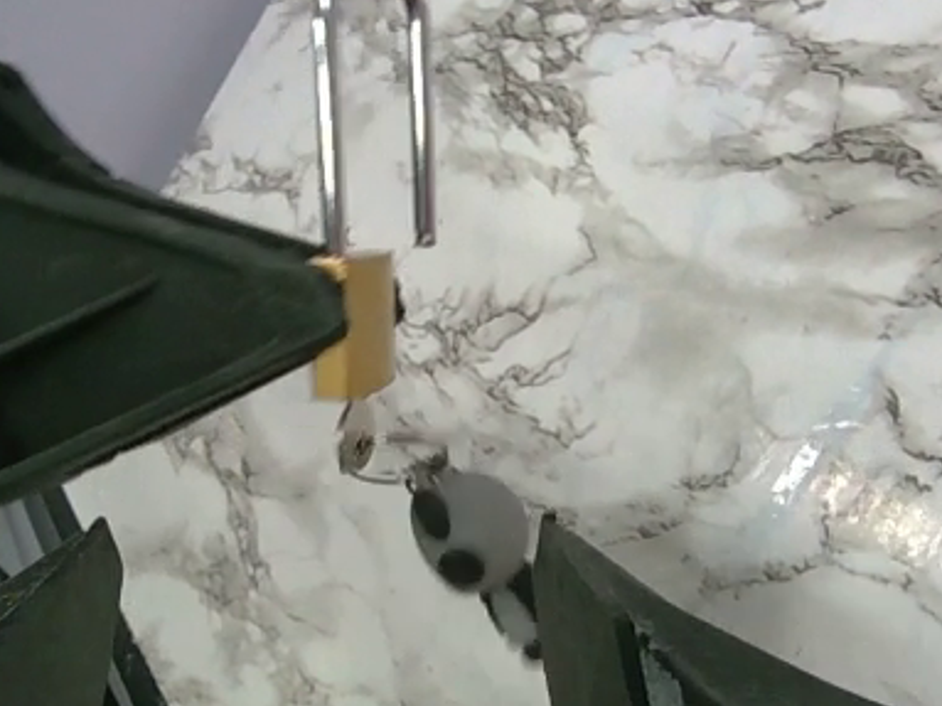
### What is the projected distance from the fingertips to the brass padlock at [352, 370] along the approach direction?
0.041 meters

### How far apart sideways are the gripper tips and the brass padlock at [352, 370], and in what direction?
0.005 meters to the right

